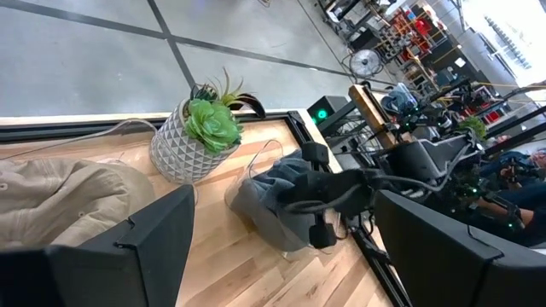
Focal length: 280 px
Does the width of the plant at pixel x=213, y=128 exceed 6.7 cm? Yes
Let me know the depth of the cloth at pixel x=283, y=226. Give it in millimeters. Close to 582 mm.
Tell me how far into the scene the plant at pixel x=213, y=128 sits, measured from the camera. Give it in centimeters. Close to 47.4 cm.
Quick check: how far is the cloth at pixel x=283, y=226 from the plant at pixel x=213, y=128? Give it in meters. My estimate is 0.255 m.
